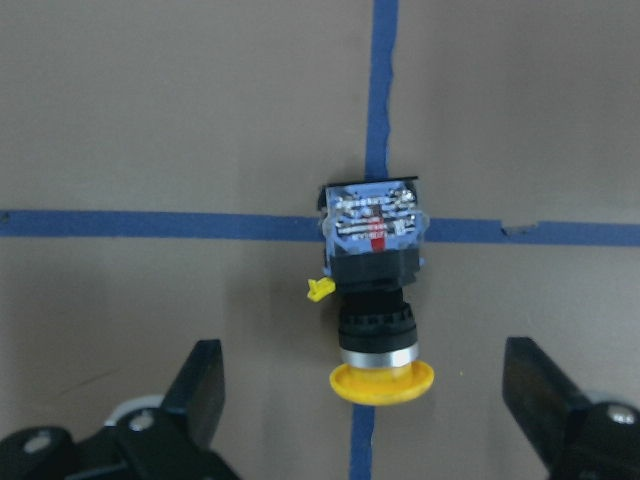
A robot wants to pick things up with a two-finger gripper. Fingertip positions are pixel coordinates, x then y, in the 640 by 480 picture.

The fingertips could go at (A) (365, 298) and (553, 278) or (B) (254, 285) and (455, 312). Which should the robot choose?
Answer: B

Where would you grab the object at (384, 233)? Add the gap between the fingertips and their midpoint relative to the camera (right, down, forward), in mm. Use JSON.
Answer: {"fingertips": [[286, 275], [429, 303]], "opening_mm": 59, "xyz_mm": [12, 20, 186]}

